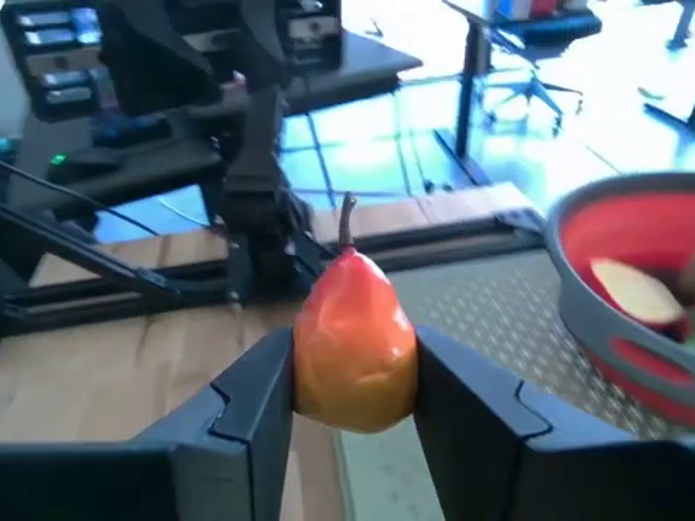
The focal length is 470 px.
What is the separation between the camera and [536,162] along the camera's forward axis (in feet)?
8.581

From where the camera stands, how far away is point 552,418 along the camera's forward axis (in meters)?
0.065

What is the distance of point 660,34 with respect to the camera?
347.2 centimetres

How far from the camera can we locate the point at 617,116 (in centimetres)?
302.9

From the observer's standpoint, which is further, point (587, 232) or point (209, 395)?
point (587, 232)

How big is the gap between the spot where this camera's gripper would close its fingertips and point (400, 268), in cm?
51.9

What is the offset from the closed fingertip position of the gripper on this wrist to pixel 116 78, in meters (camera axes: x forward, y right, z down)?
(0.114, -0.117, -0.109)

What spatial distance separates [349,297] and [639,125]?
3418mm

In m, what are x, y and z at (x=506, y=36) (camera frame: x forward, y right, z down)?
(2.737, 0.902, -1.281)

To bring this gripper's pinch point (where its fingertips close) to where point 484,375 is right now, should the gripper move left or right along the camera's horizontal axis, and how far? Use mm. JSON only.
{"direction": "right", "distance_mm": 20}

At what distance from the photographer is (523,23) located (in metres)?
1.997

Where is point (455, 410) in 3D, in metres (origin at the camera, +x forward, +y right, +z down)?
(0.077, 0.017, 0.024)

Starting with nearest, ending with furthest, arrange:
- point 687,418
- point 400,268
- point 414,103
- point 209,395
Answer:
point 209,395 < point 687,418 < point 400,268 < point 414,103

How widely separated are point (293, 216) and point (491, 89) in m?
3.142

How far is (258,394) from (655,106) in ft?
12.087

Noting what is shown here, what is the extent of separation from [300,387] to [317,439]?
15.09 inches

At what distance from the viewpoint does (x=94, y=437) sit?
451mm

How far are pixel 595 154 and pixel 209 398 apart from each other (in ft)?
9.823

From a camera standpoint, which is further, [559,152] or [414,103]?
[414,103]

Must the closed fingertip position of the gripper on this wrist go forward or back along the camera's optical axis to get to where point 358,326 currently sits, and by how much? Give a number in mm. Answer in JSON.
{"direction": "back", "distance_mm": 18}

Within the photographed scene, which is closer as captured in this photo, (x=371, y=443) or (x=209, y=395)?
(x=209, y=395)

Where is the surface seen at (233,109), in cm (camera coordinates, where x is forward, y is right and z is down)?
(77.4, -19.2, -25.5)

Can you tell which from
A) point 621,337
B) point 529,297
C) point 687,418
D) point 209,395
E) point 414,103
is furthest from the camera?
point 414,103

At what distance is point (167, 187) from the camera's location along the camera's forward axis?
0.798 m

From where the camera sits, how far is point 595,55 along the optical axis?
3.468 m

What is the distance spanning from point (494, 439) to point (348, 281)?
44 millimetres

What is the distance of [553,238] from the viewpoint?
289 mm
